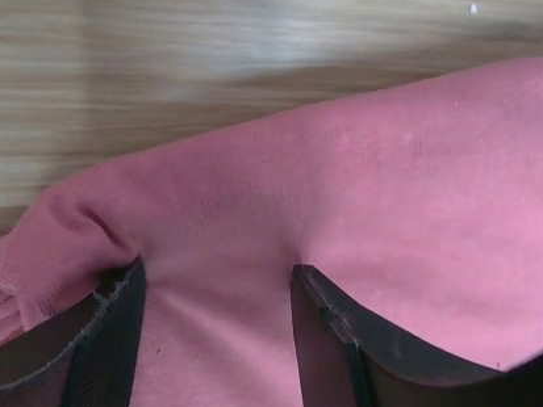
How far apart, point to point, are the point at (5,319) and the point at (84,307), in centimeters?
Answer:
about 3.9 centimeters
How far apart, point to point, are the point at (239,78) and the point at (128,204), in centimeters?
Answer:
about 4.6 centimeters
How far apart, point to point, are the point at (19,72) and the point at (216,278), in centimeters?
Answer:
about 7.3 centimeters
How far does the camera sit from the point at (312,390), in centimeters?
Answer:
about 11.3 centimeters
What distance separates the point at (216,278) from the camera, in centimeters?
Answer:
about 14.1 centimeters
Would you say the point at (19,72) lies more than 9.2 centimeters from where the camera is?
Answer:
yes
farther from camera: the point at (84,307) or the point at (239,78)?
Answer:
the point at (239,78)
